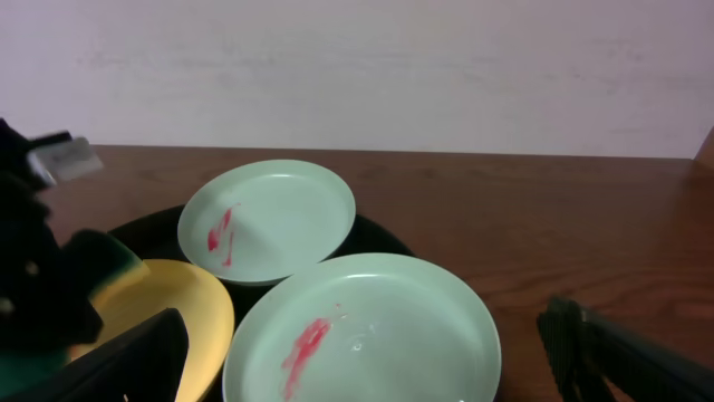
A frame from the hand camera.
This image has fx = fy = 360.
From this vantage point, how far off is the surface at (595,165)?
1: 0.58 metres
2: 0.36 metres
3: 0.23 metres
1
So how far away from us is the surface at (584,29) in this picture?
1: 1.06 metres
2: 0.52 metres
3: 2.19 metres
2
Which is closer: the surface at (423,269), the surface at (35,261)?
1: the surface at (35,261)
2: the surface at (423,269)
1
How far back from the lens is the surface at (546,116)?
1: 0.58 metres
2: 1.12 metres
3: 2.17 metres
1
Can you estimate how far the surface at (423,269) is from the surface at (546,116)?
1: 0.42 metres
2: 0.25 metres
1
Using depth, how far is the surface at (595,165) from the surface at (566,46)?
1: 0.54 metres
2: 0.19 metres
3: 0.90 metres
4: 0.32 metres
2
